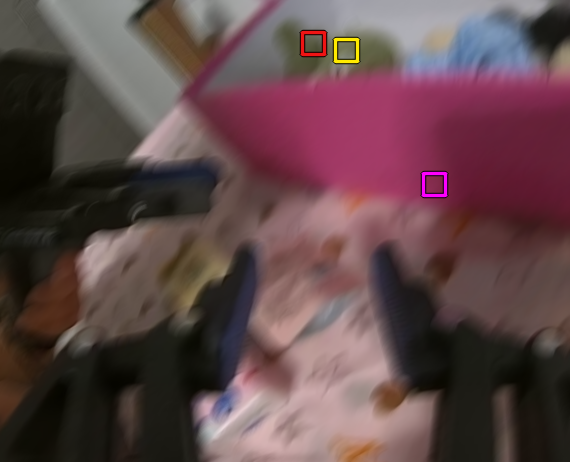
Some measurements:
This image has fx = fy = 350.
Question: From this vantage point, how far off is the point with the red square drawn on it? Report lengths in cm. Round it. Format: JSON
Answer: {"result_cm": 26}

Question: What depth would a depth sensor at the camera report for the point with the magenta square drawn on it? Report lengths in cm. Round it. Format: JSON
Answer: {"result_cm": 18}

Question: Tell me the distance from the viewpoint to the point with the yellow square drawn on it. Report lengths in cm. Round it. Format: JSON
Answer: {"result_cm": 24}

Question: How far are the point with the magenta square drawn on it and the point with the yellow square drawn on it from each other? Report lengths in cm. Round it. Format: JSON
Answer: {"result_cm": 14}

